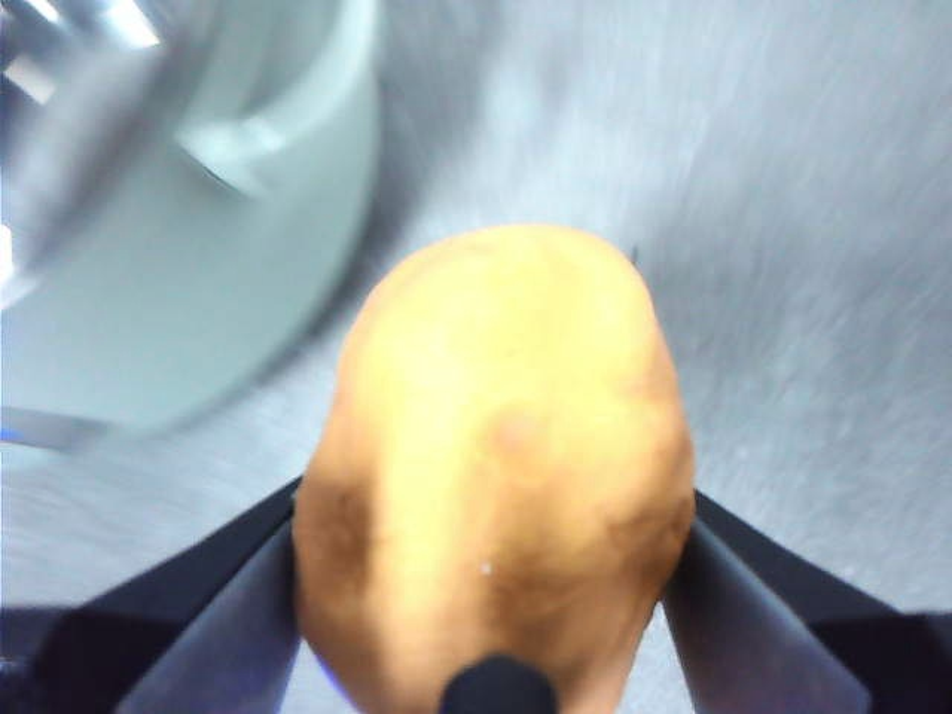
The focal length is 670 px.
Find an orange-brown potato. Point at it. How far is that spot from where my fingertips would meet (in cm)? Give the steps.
Where the fingertips would meet: at (487, 484), depth ≈ 13.4 cm
Orange-brown potato: at (497, 494), depth ≈ 8.0 cm
Ahead = object depth - fingertip depth = 8.0 - 13.4 = -5.4 cm
Right of the fingertips ≈ 0.1 cm
Down from the fingertips ≈ -0.9 cm
Straight-line distance = √(ahead² + right² + down²) = √((-5.4)² + 0.1² + (-0.9)²) = 5.5 cm
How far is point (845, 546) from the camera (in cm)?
24.0
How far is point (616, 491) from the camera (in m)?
0.08
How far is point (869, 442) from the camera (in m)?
0.24
